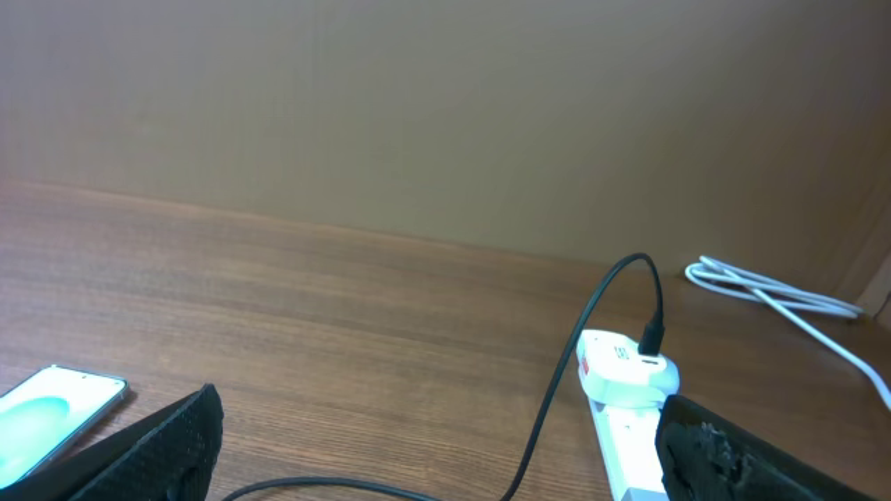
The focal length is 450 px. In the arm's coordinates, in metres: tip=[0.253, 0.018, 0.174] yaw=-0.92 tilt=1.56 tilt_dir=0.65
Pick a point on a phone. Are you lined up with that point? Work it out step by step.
Phone: pixel (56, 411)
Going straight down, the gripper lands: below the image
Gap right in the image: about -0.232 m
Gap up in the image: about 0.146 m
Image right, in the arm's axes = (cos(yaw), sin(yaw)) = (cos(-0.92), sin(-0.92)) = (0.606, -0.796)
Image up, in the arm's axes = (-sin(yaw), cos(yaw)) = (0.796, 0.606)
Move = gap right * image right + gap up * image up = -0.232 * (0.606, -0.796) + 0.146 * (0.796, 0.606) = (-0.024, 0.273) m
Target = tip + move = (0.253, 0.018) + (-0.024, 0.273) = (0.229, 0.291) m
Length of the move = sqrt((-0.024)^2 + 0.273^2) = 0.274 m
Lined up (within 0.02 m)? 0.274 >= 0.02, so no
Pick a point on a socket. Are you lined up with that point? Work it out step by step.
Socket: pixel (627, 383)
Going straight down, the gripper lands: below the image
Gap right in the image: about 0.152 m
Gap up in the image: about 0.186 m
Image right, in the arm's axes = (cos(yaw), sin(yaw)) = (cos(-0.92), sin(-0.92)) = (0.606, -0.796)
Image up, in the arm's axes = (-sin(yaw), cos(yaw)) = (0.796, 0.606)
Move = gap right * image right + gap up * image up = 0.152 * (0.606, -0.796) + 0.186 * (0.796, 0.606) = (0.240, -0.008) m
Target = tip + move = (0.253, 0.018) + (0.240, -0.008) = (0.493, 0.010) m
Length of the move = sqrt(0.240^2 + (-0.008)^2) = 0.240 m
Lined up (within 0.02 m)? 0.240 >= 0.02, so no
